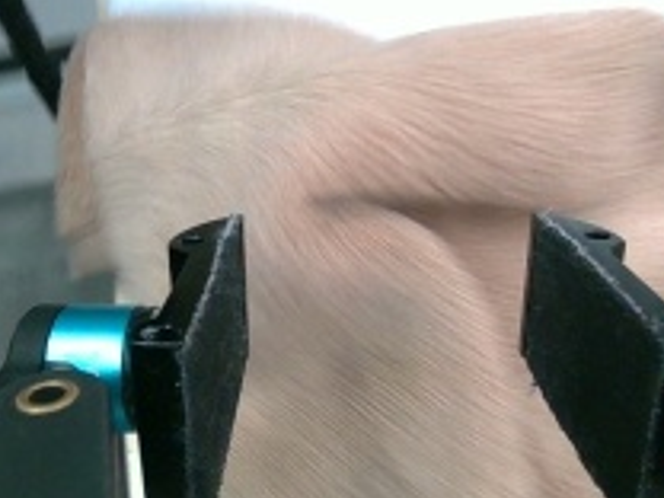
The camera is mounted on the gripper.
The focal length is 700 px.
Guess how far the spot at (547,151) is from the lens. Answer in a sentence.

That's 24.0 centimeters.

I'd like the distance from the camera to the spot at (499,135). Answer in a sentence.

I'd estimate 23.7 centimeters.

Give me the depth of the spot at (496,260). Tell me briefly.

24.0 centimeters or so.

Estimate how far from the lens the spot at (375,464) is. Answer in a sentence.

I'd say 19.3 centimeters.

Give the depth of the spot at (515,145) relative to the camera. Answer in a sentence.

The camera is 23.8 centimeters from the spot at (515,145).

Compared with the spot at (413,298), is the spot at (154,33) closer to the camera?

No

